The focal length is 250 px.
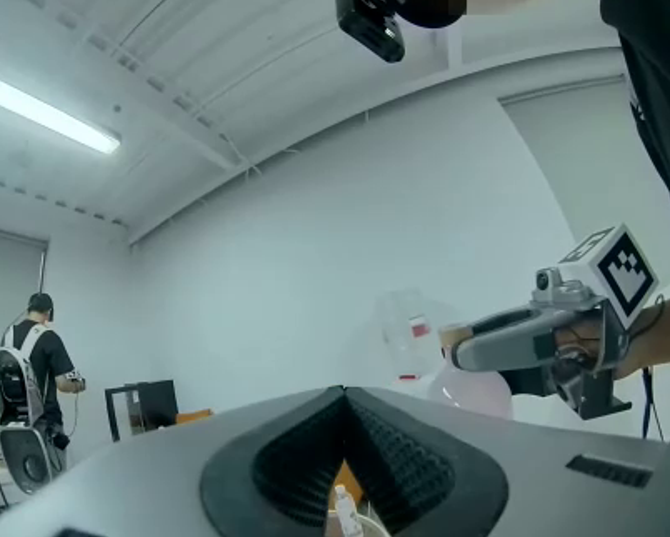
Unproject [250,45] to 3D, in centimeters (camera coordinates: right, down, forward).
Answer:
(-57.2, -148.8, 131.7)

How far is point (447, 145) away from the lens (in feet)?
5.431

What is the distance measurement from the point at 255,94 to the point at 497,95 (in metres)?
1.922

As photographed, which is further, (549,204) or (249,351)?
(249,351)

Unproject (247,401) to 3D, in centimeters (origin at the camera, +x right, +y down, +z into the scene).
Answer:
(-74.3, 111.6, 191.9)

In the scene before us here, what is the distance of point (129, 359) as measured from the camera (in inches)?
99.08

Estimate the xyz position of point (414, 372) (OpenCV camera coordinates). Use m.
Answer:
(0.420, 0.558, 1.245)

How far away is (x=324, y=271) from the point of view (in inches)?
73.11

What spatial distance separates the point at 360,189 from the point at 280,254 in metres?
0.822

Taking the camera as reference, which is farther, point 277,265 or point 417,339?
point 277,265

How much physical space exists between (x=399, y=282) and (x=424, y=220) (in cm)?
45.7

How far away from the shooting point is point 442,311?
1498 mm

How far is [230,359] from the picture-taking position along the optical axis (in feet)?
6.742

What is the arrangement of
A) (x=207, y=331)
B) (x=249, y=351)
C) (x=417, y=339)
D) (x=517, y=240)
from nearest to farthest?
1. (x=417, y=339)
2. (x=517, y=240)
3. (x=249, y=351)
4. (x=207, y=331)

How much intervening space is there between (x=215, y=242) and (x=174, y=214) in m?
0.979

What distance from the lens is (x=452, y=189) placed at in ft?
5.237

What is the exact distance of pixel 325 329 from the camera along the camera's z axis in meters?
1.770

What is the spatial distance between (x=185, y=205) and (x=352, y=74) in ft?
7.462

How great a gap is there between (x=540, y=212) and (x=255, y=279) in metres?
2.197

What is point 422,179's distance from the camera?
1689mm

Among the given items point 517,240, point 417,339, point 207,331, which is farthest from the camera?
point 207,331

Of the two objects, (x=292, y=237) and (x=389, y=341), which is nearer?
(x=389, y=341)

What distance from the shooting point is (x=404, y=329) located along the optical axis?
1.296 m
